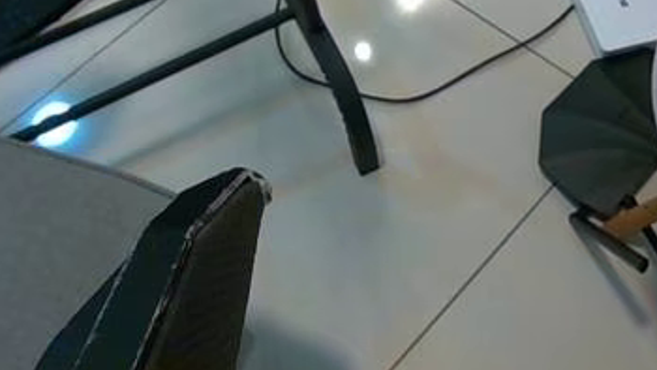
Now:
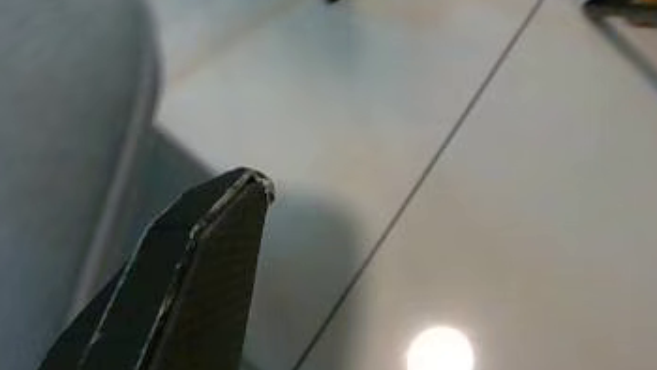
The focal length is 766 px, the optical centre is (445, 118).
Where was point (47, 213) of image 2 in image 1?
out of view
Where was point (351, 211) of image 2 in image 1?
[348, 364]
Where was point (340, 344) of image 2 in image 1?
out of view
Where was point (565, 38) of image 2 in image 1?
[551, 241]
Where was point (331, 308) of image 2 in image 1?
out of view
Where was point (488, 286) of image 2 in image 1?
out of view
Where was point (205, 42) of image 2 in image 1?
hidden
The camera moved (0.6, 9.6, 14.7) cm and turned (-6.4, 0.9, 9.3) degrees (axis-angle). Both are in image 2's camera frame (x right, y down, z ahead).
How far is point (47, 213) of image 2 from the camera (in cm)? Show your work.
In image 1: out of view, so can't triangulate
Depth: about 29.4 cm
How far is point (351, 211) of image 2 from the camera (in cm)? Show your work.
In image 1: (348, 364)
Lens distortion: small
Corrected for the turn = (348, 364) rotated by (6.4, -0.9, -9.3) degrees = (372, 286)
Shift in y = 286 - 211 = 75 px
Pixels from centre = 286 - 118 = 168 px
Depth = (focal length * move down - pixels from centre * move ahead) / shift = (766 * 9.6 - 168 * 14.7) / 75 = (7353.6 - 2469.6) / 75 = 4884 / 75 = 65.1 cm
